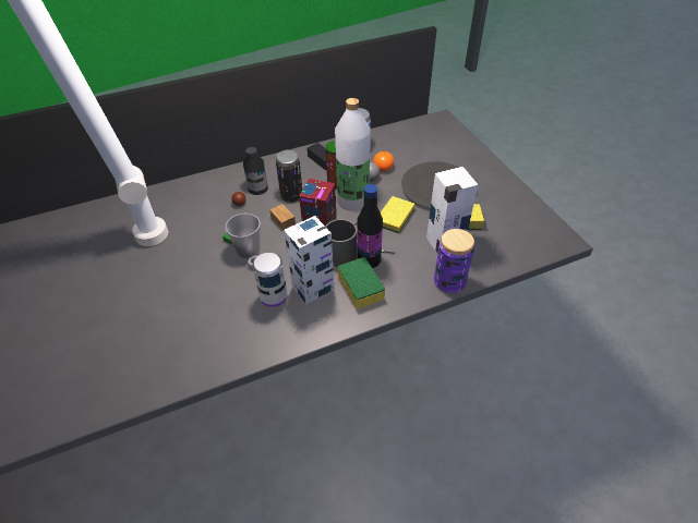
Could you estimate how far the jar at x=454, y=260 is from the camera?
1.13 m
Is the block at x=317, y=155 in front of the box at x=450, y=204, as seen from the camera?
no
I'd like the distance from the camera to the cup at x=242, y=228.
1.31 m
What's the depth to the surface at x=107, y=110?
1.45 m
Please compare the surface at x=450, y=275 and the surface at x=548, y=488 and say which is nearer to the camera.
the surface at x=450, y=275
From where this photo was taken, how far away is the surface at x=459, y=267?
1.15 m
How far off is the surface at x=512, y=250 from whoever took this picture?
1.31 m
